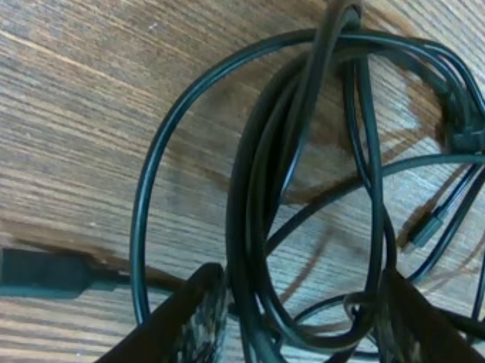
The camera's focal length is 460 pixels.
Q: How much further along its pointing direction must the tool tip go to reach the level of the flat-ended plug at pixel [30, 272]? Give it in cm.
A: 2.1 centimeters forward.
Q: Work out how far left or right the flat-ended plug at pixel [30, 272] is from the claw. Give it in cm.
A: Close to 7.2 centimeters left.
